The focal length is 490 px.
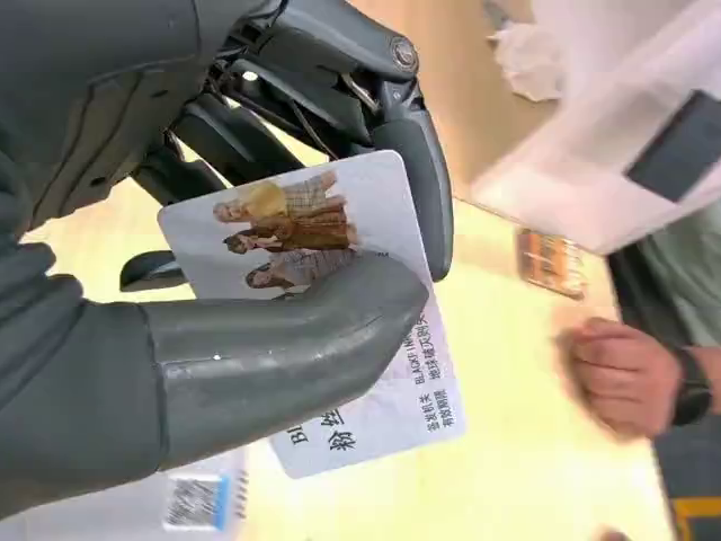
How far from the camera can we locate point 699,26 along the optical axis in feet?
0.970

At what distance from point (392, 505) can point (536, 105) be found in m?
0.502

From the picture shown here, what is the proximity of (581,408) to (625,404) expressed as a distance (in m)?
0.036

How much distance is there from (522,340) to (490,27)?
41.7 centimetres

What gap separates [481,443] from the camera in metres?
0.343

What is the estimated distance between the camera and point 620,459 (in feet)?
1.319

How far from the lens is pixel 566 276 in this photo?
0.476 metres

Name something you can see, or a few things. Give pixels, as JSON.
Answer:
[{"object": "photo card", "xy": [292, 233]}]

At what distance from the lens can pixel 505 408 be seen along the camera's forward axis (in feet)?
1.211

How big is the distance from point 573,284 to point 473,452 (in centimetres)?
23.0

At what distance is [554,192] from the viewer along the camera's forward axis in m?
0.438

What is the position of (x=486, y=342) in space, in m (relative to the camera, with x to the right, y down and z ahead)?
(0.104, 0.059, 0.393)

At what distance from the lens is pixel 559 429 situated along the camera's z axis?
0.385 m

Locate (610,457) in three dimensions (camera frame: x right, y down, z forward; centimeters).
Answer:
(21.4, 16.0, 39.7)

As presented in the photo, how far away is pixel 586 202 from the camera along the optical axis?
44.4cm
